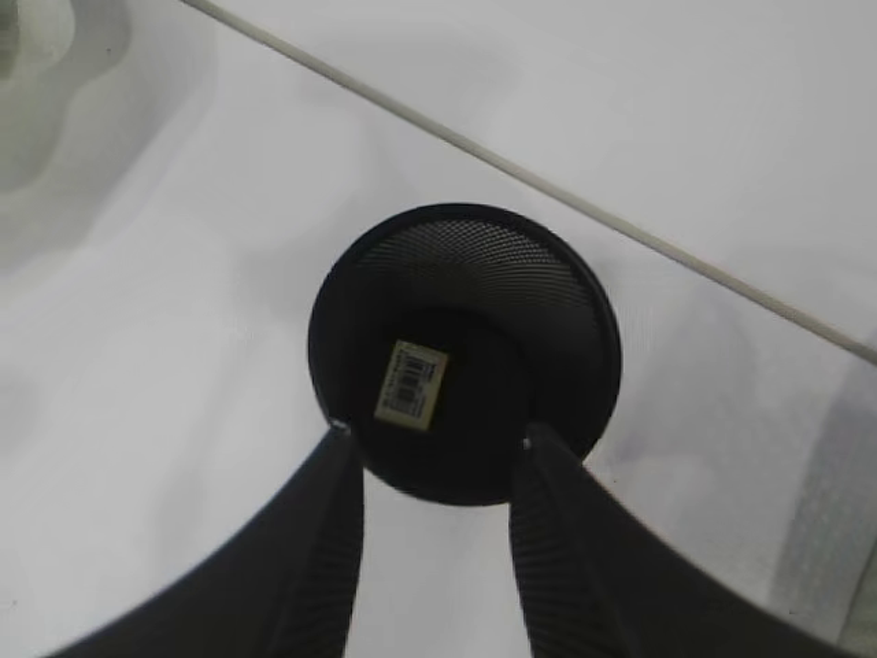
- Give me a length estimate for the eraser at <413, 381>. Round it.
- 3 cm
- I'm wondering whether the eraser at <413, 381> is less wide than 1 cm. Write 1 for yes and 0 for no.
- 0
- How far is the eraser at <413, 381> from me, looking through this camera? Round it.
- 26 cm
